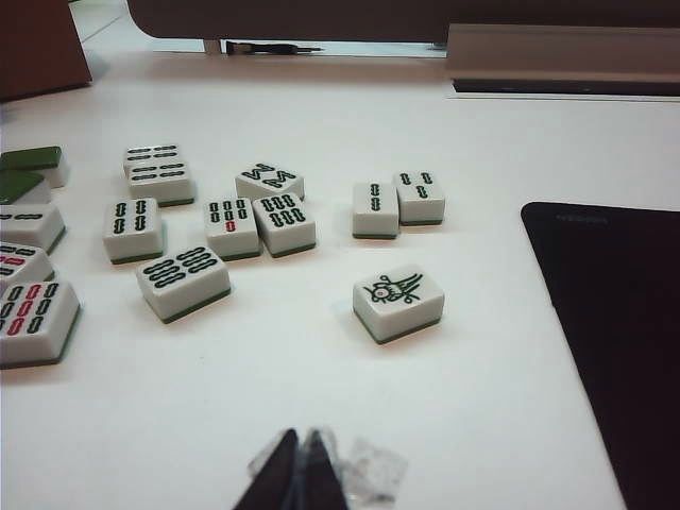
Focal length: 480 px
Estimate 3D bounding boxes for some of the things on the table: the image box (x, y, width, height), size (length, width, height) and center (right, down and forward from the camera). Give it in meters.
white mahjong tile: [353, 265, 91, 79], [0.044, 0.033, 0.022], [0.032, 0.030, 0.274] m

